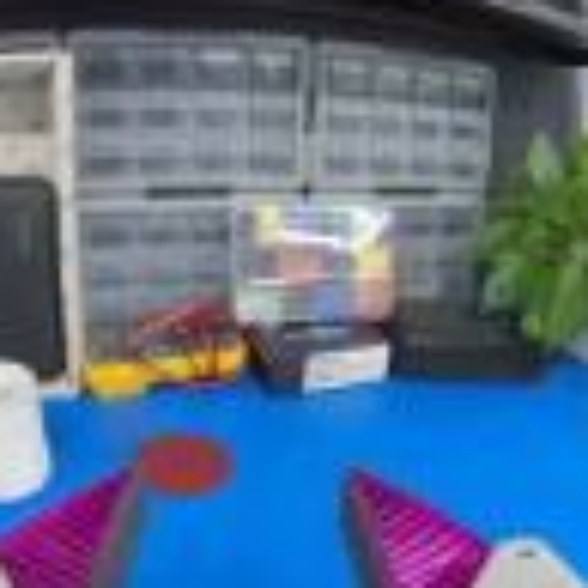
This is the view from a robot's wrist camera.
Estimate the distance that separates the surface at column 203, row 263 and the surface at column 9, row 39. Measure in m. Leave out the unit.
0.415
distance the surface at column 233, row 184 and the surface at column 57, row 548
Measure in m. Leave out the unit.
0.545
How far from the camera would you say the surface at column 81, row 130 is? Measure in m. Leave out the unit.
0.527
